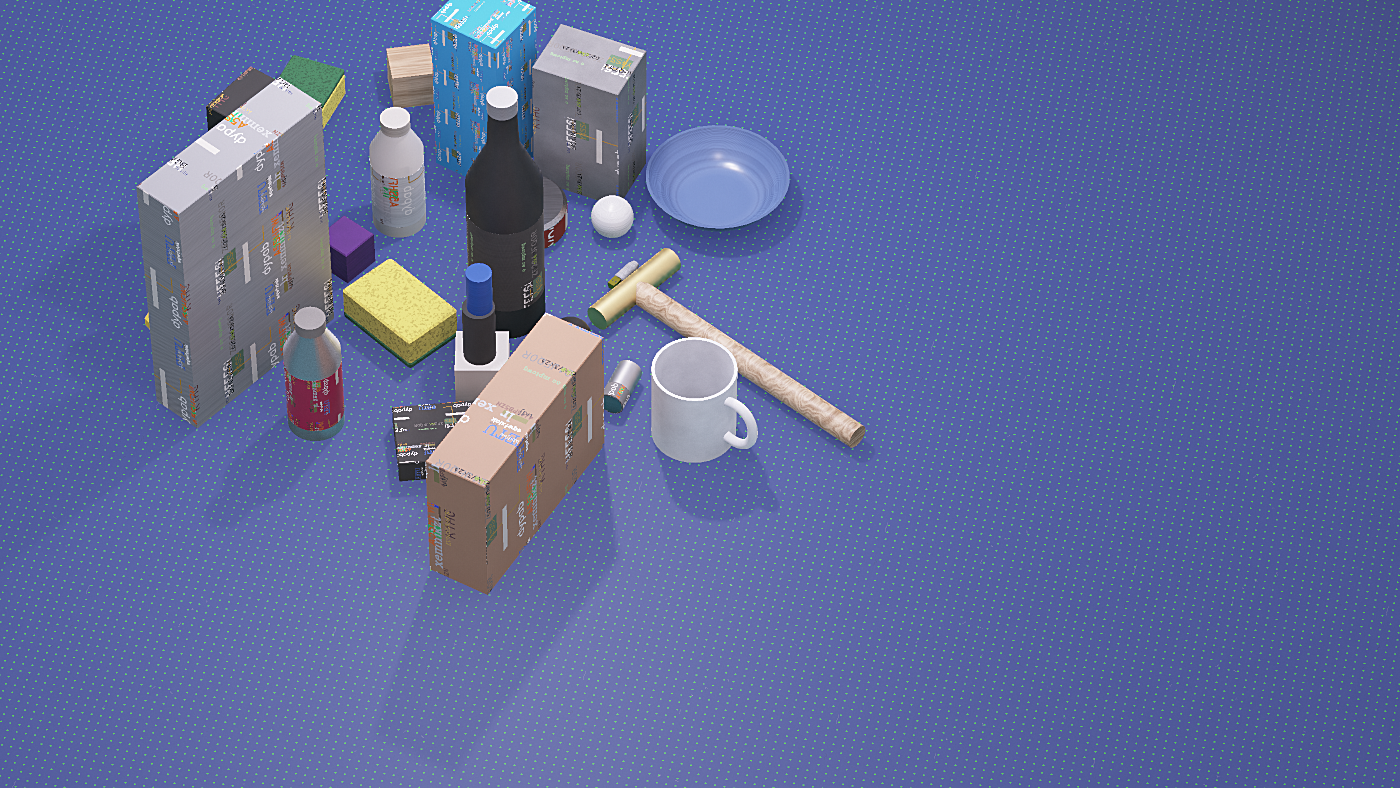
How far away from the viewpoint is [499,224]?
212.52 inches

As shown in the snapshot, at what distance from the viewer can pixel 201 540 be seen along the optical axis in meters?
5.34

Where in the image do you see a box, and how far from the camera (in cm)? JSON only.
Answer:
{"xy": [235, 249], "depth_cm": 532.2}

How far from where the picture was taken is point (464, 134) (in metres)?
5.62

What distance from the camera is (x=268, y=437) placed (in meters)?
5.43

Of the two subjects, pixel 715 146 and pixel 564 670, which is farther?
pixel 715 146

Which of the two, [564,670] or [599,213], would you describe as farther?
[599,213]

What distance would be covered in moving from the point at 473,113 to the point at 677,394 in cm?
37.6

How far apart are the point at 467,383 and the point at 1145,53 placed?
2.805 feet

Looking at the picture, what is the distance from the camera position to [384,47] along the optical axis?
228.13 inches

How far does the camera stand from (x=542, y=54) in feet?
18.24

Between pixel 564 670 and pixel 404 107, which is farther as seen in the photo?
pixel 404 107

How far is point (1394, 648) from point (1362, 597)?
68mm

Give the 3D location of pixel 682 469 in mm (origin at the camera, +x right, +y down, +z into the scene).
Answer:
(-17, 73, 5406)

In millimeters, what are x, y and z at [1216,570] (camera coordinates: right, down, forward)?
(495, 169, 5326)

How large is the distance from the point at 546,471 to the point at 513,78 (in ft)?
1.54

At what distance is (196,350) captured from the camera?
17.585ft

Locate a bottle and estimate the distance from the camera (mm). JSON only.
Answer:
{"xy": [397, 176], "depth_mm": 5546}

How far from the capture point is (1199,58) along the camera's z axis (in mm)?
5794
